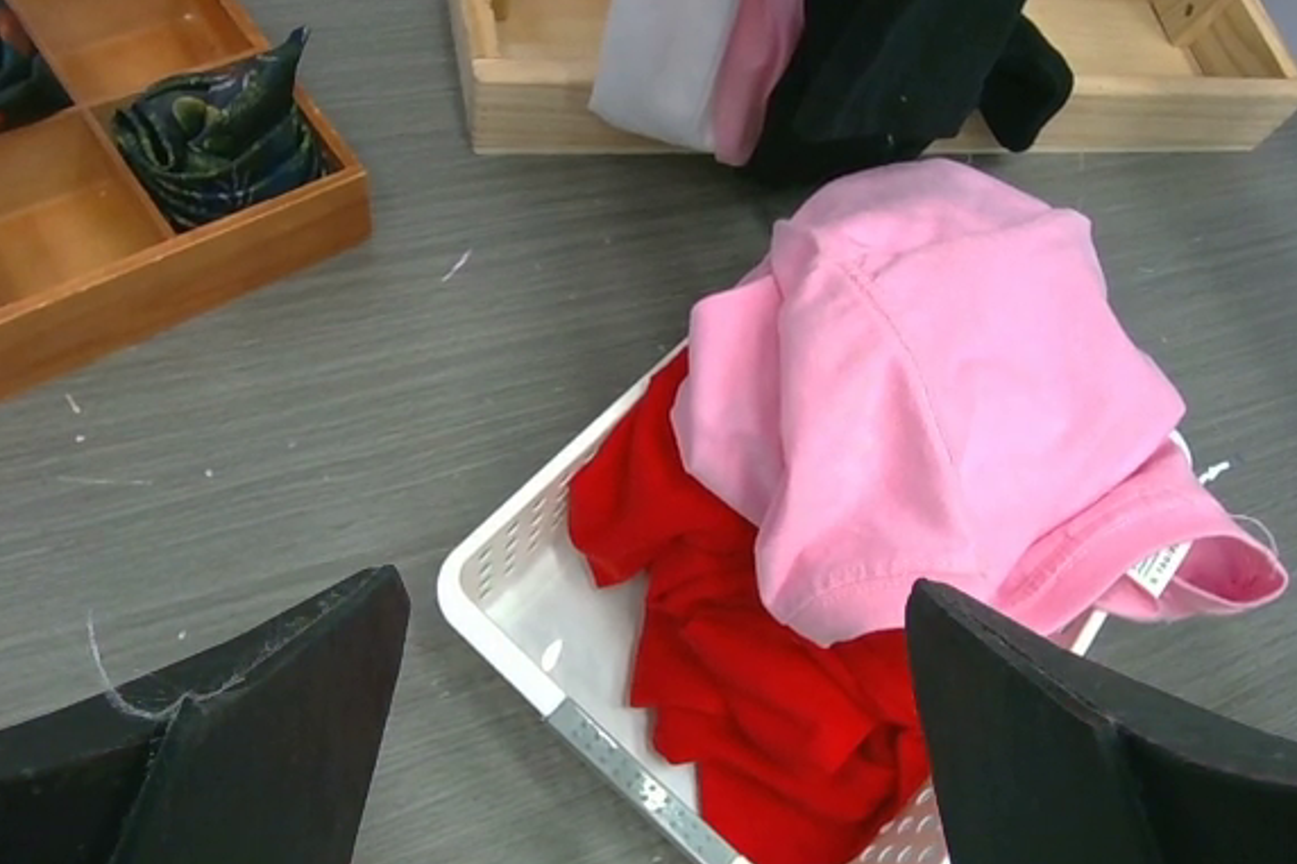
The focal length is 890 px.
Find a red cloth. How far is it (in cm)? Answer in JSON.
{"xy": [799, 733], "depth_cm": 34.7}
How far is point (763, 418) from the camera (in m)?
0.300
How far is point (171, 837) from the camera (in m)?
0.080
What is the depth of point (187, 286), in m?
0.398
